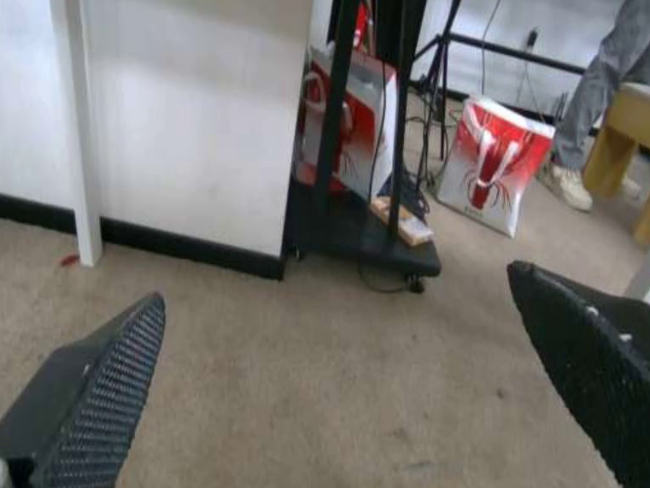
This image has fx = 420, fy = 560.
Estimate the real-world distance between pixel (488,34) and pixel (38,83). Reply in plain English.
approx 2660 millimetres
Ranking pixel (527,69) and pixel (477,294) by distance from the camera, which comes out farther? Reply in plain English.
Pixel (527,69) is further.
Less than 4100 millimetres from the camera: is that where pixel (488,34) is? (yes/no)
yes
Please tell me the depth of pixel (350,274) as seen from the camera. Reply in plain English.
It's roughly 1099 millimetres from the lens.
Can you tell how far pixel (53,131) is from the camera? Reply in plain English.
Somewhere near 870 millimetres.
Estimate the camera's range to pixel (38,83). Reply in plain English.
Depth: 830 millimetres.
